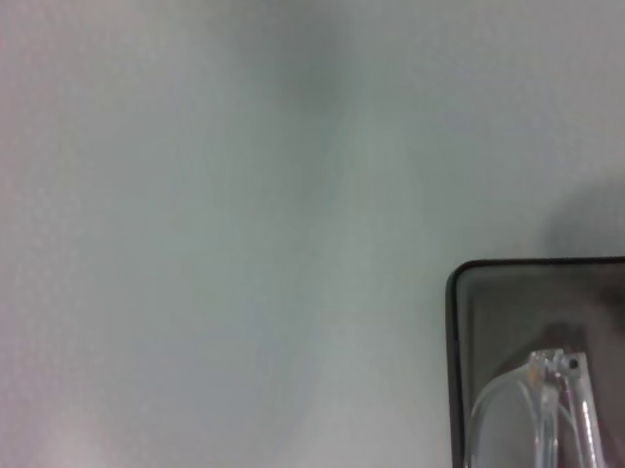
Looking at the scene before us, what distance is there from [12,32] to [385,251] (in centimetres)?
14.4

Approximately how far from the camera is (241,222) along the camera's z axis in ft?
0.775

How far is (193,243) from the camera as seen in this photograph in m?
0.236

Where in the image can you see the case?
(570,272)

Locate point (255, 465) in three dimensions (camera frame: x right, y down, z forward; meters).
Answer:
(-0.018, 0.073, 0.227)

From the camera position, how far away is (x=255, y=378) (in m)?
0.231

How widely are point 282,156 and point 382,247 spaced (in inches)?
1.75

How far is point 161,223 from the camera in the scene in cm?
23.7

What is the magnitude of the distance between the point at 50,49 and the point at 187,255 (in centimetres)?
8.3

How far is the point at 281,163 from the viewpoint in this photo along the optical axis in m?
0.239

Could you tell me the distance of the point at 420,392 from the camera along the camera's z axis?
0.750ft

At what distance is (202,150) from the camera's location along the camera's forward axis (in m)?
0.240

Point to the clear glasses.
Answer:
(543,437)

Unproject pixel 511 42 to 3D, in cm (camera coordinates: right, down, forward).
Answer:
(6.7, -6.4, 24.3)

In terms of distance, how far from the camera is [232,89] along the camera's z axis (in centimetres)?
24.2
